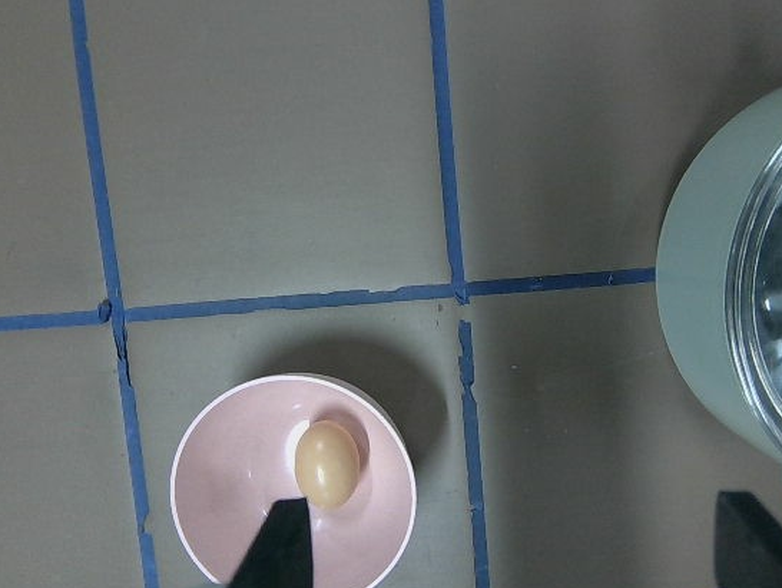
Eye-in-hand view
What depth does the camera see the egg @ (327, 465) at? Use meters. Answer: 0.431 metres
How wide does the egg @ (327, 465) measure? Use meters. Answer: 0.043 metres
